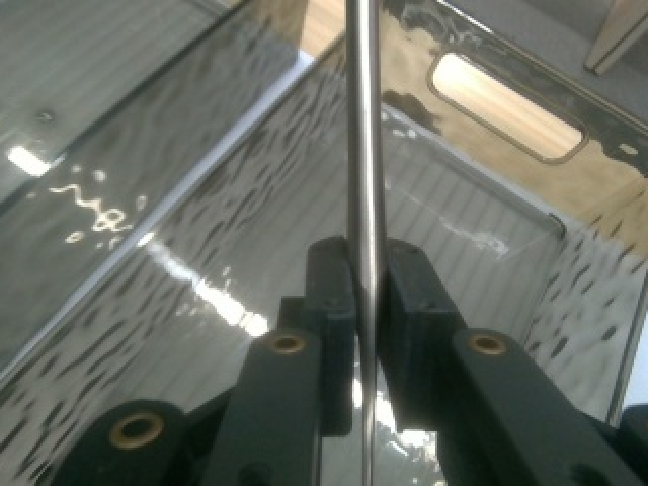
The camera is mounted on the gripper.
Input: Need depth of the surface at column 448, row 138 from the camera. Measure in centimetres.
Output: Looks like 26.3 cm.
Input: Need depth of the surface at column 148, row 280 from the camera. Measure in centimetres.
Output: Looks like 14.9 cm.
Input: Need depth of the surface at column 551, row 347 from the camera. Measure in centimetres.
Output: Looks like 19.9 cm.
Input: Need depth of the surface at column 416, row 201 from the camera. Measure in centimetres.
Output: Looks like 24.8 cm.
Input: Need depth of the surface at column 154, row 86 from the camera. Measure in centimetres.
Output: Looks like 15.7 cm.
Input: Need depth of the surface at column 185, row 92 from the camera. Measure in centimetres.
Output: Looks like 17.8 cm.
